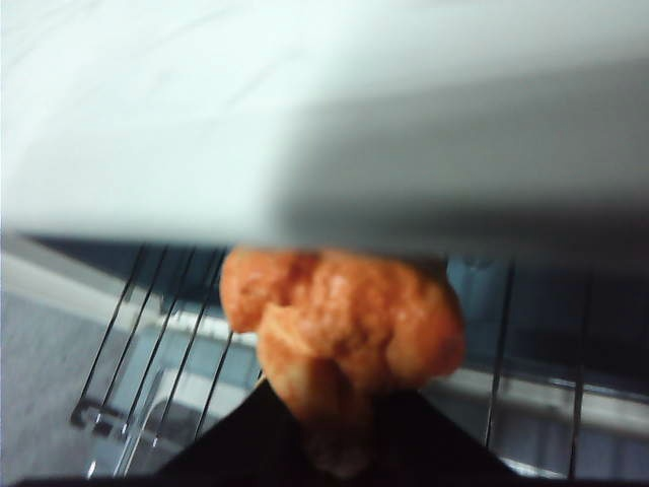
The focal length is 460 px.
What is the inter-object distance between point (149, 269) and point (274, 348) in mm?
212

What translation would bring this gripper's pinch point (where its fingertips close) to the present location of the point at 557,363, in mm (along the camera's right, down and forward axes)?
(82, 15, 47)

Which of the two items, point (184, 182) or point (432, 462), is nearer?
point (432, 462)

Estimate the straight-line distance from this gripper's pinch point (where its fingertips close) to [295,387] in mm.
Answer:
44

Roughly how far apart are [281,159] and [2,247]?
7.70 inches

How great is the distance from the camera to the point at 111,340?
375mm

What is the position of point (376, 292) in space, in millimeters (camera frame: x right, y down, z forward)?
(8, 9, 81)

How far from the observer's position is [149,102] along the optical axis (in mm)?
105

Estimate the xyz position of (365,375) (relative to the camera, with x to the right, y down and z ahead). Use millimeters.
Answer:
(6, 24, 81)

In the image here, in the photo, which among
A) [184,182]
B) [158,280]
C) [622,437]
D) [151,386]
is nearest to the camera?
[184,182]

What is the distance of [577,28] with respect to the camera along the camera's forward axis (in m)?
0.07

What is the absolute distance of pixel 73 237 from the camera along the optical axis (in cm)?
24.0

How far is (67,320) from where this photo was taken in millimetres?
421

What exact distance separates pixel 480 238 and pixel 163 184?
68 mm

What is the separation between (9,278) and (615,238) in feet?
0.87

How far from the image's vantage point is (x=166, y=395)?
31.3 cm

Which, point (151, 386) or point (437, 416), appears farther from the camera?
point (151, 386)

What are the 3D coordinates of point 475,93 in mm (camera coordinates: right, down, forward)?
(23, -24, 73)

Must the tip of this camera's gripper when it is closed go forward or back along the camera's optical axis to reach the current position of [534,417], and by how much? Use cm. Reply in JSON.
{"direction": "forward", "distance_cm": 4.5}

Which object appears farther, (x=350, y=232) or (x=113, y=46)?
(x=113, y=46)

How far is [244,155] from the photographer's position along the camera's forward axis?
0.09 metres

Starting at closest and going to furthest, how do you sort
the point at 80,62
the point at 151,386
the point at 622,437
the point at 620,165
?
the point at 620,165 → the point at 80,62 → the point at 622,437 → the point at 151,386

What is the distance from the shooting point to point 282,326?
0.08m

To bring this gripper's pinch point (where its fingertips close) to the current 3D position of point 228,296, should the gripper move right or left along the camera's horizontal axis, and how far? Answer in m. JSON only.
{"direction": "left", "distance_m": 0.021}

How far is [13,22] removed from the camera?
152 millimetres

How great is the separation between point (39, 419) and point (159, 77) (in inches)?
15.22
